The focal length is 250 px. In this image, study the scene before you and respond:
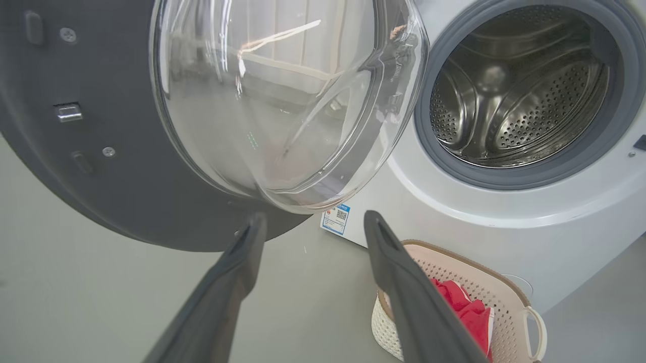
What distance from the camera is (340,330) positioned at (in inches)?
21.31

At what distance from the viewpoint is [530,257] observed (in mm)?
509

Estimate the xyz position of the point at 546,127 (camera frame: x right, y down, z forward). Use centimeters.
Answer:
(65.1, -18.6, 68.9)

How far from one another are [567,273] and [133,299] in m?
0.90

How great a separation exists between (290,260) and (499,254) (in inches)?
19.47

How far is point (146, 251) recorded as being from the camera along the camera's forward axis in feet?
1.97

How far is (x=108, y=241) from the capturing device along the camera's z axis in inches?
23.33

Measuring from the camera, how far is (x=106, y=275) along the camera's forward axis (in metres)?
0.53

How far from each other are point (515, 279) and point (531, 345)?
134mm

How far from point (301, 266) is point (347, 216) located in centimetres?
19.3

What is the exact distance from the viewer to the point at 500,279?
21.49 inches

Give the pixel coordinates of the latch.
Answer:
(66, 111)

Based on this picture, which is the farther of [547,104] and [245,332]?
[547,104]

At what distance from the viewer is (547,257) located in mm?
489

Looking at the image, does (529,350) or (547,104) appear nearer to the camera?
(529,350)

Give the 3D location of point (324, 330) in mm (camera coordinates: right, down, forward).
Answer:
(7, 302, 532)

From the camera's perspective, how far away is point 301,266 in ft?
2.13

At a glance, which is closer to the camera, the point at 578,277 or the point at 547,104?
the point at 578,277
